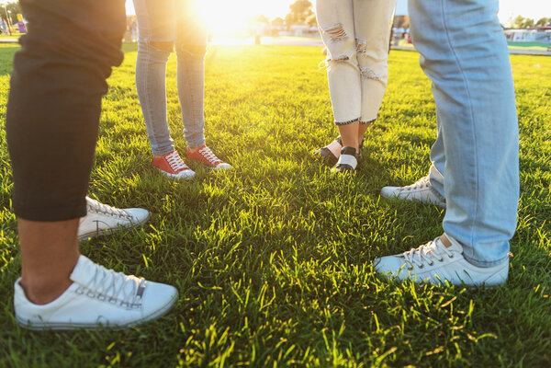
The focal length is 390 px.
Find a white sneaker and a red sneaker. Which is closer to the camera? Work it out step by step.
White sneaker: pixel (96, 302), depth: about 66.6 cm
Red sneaker: pixel (208, 158), depth: about 136.7 cm
Compare the depths: 66.6 < 136.7
Closer: white sneaker
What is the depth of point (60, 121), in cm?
56.5
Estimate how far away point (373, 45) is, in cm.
126.6
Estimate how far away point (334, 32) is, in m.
1.22
